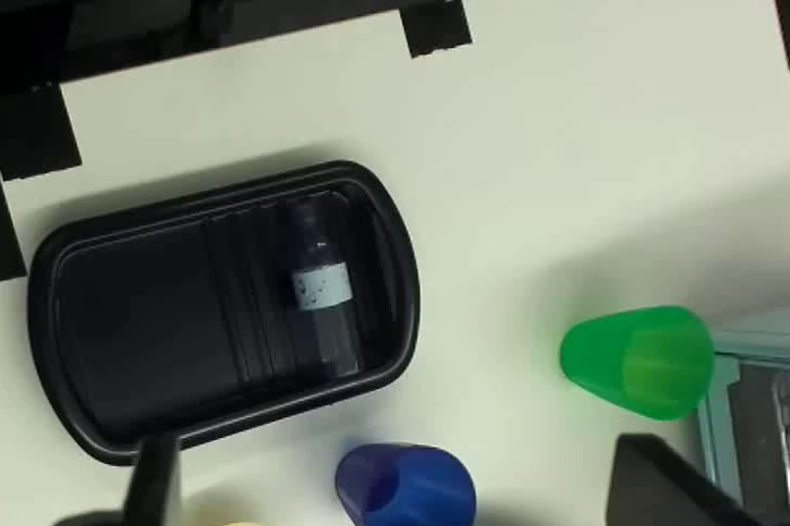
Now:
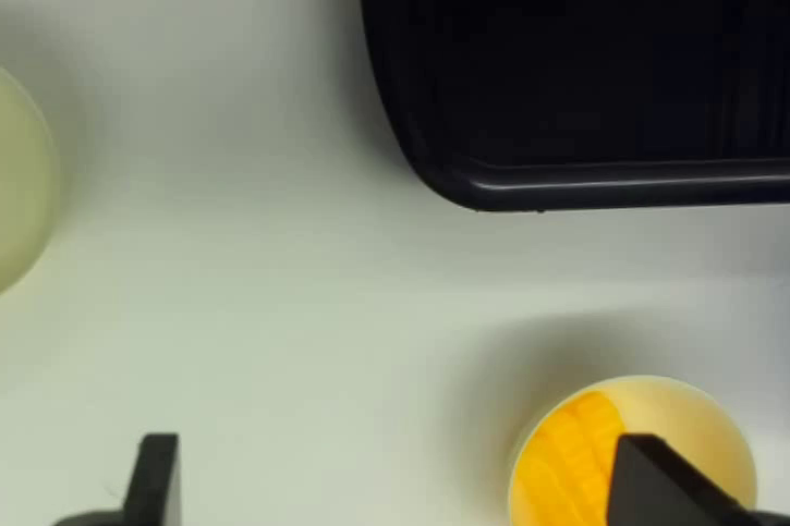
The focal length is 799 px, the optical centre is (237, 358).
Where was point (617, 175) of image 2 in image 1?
[191, 434]
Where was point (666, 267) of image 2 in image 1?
[239, 455]
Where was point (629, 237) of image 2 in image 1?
[216, 446]
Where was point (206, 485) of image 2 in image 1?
out of view
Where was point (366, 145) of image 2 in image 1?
[67, 439]
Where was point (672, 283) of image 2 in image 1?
[245, 462]
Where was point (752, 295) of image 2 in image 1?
[285, 457]
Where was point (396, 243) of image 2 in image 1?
[97, 484]
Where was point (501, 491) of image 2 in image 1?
out of view
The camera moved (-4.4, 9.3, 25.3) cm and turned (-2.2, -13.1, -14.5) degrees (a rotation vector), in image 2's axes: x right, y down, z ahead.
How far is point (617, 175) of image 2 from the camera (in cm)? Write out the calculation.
Match in image 1: (191, 434)
Lens distortion: small
Without the rotation = (191, 434) rotated by (2.2, 13.1, 14.5) degrees = (359, 413)
Shift in x = 359 − 617 = -258 px
Pixels from centre = 359 − 237 = 122 px
Depth = (focal length × move right − pixels from centre × move ahead) / shift = (799 × (-4.4) − 122 × 25.3) / (-258) = (-3515.6 − 3086.6) / (-258) = -6602.2 / (-258) = 25.6 cm
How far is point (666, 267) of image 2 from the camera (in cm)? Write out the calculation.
Match in image 1: (239, 455)
Lens distortion: small
Without the rotation = (239, 455) rotated by (2.2, 13.1, 14.5) degrees = (401, 447)
Shift in x = 401 − 666 = -265 px
Pixels from centre = 401 − 237 = 164 px
Depth = (focal length × move right − pixels from centre × move ahead) / shift = (799 × (-4.4) − 164 × 25.3) / (-265) = (-3515.6 − 4149.2) / (-265) = -7664.8 / (-265) = 28.9 cm
